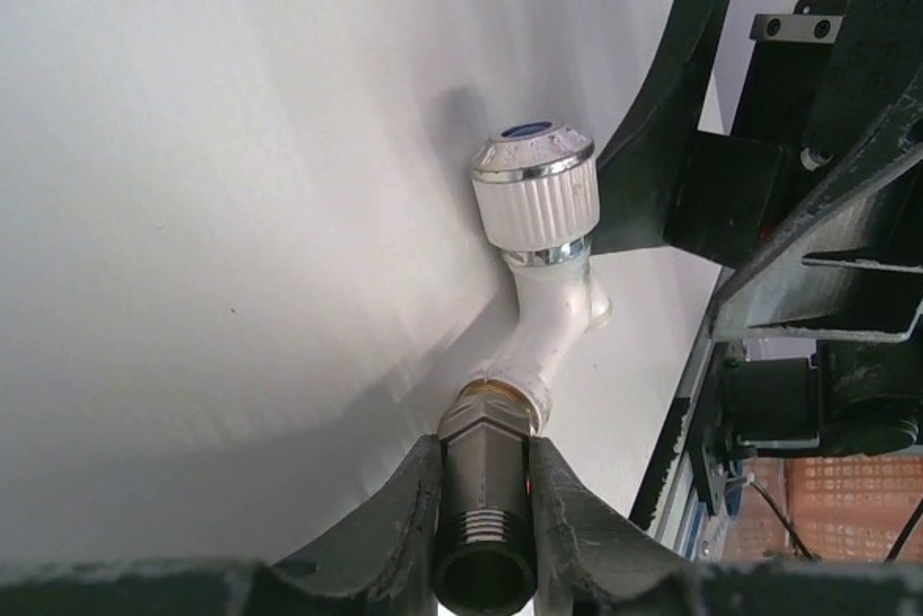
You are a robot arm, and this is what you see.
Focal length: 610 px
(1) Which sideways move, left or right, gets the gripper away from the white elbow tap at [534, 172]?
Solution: left
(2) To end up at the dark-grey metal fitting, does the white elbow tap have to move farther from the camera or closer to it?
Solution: closer
